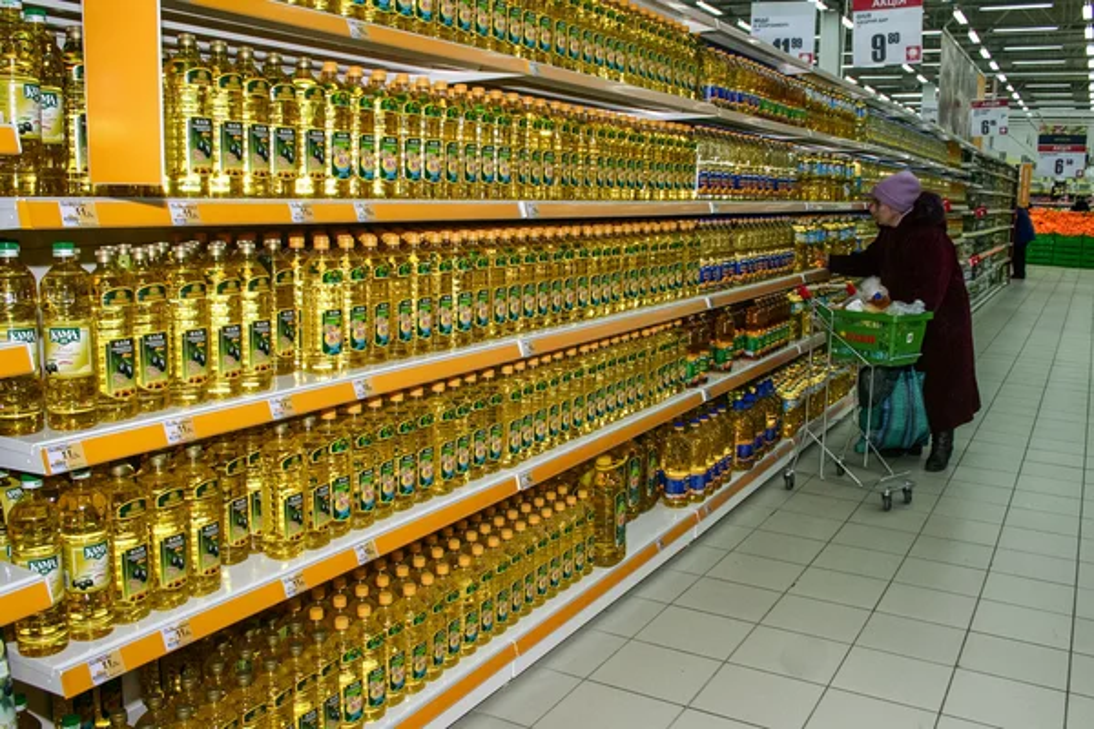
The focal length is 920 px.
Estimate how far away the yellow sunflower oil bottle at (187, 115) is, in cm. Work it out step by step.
Edges: (186, 33), (189, 196)
True span ≈ 39.2 cm
Span in the image = √((189 − 186)² + (196 − 33)²) = 163 px
Distance = focal length × true span ÷ span in the image = 920 × 39.2 ÷ 163 = 221.3 cm
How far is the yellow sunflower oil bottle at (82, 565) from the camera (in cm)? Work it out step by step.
Edges: (78, 470), (95, 639)
True span ≈ 36.9 cm
Span in the image = √((95 − 78)² + (639 − 470)²) = 170 px
Distance = focal length × true span ÷ span in the image = 920 × 36.9 ÷ 170 = 199.7 cm
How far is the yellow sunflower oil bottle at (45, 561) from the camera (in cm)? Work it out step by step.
Edges: (31, 475), (43, 656)
True span ≈ 38.2 cm
Span in the image = √((43 − 31)² + (656 − 475)²) = 181 px
Distance = focal length × true span ÷ span in the image = 920 × 38.2 ÷ 181 = 194.2 cm
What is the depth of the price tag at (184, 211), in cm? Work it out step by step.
Edges: (169, 213), (199, 213)
True span ≈ 6.8 cm
Span in the image = 199 − 169 = 30 px
Distance = focal length × true span ÷ span in the image = 920 × 6.8 ÷ 30 = 208.5 cm
